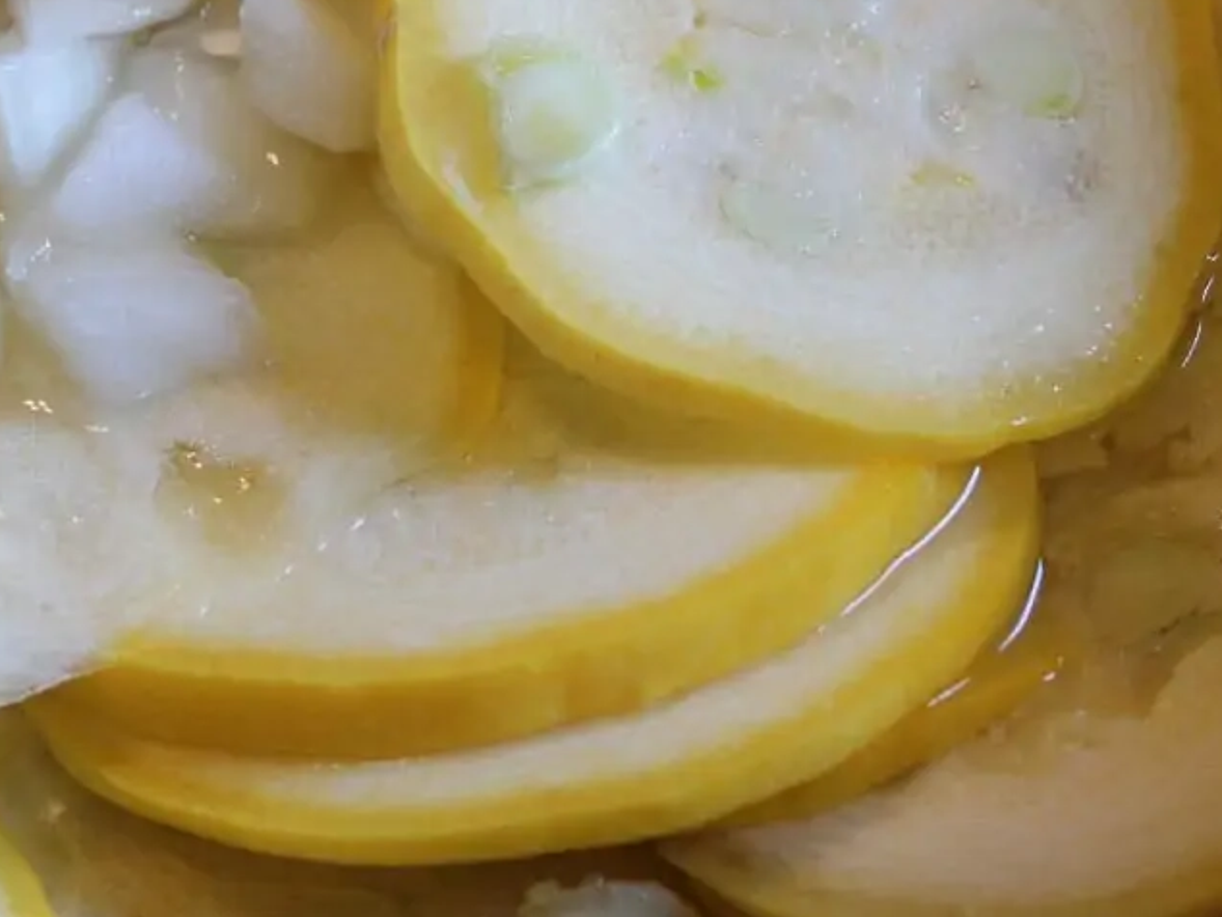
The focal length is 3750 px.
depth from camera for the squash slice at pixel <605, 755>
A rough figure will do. It's 23 cm away.
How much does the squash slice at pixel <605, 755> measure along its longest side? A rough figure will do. I'd put the squash slice at pixel <605, 755> at 6 cm.
